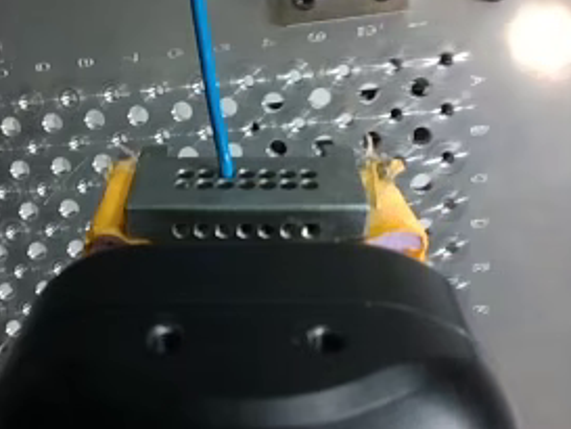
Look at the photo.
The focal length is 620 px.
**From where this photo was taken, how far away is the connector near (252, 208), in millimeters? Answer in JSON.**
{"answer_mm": 109}

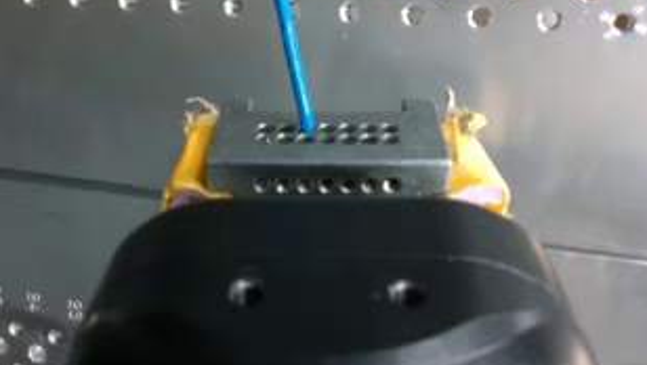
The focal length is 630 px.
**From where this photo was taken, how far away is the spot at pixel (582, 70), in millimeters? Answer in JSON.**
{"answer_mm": 188}

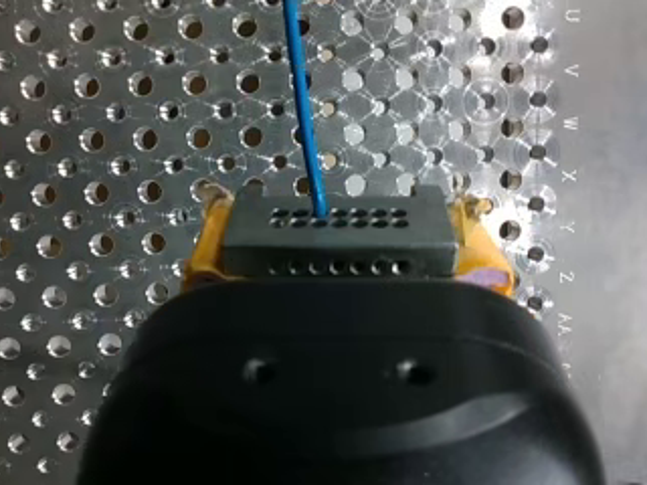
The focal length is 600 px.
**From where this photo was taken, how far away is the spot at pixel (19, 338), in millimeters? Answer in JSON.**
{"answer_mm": 240}

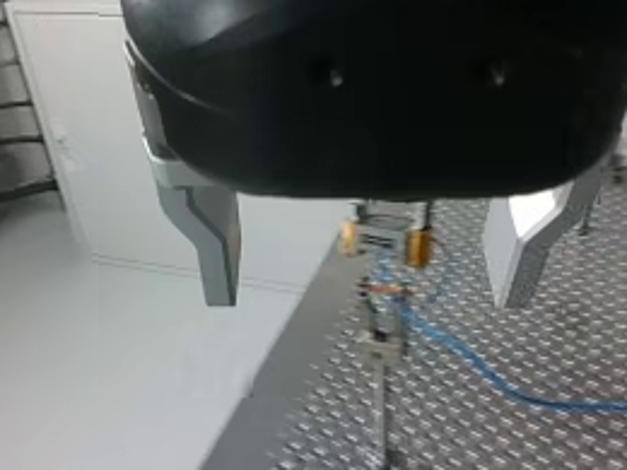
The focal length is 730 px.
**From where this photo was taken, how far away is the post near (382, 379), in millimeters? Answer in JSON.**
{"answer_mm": 504}

